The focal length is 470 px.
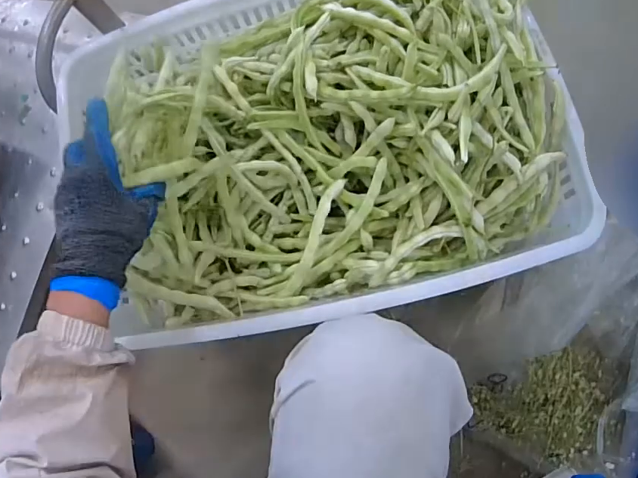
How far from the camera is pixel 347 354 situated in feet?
1.040

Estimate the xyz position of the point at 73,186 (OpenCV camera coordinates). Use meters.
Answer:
(-0.193, -0.042, 0.331)

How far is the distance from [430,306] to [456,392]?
0.422 m

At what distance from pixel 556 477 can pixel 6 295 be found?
964 millimetres

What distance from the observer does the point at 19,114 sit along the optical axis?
26.82 inches

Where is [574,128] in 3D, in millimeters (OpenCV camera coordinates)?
(290, -117, 453)

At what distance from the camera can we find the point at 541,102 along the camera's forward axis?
0.470 m

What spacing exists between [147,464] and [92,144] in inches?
27.97

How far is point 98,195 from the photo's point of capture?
13.04 inches

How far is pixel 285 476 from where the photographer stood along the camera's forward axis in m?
0.341

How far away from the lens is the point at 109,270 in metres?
0.324

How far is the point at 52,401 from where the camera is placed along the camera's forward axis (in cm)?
27.3

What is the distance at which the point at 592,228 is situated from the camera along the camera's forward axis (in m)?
0.436

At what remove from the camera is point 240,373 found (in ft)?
2.528

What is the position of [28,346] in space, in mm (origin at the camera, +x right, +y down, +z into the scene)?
(-203, 80, 279)
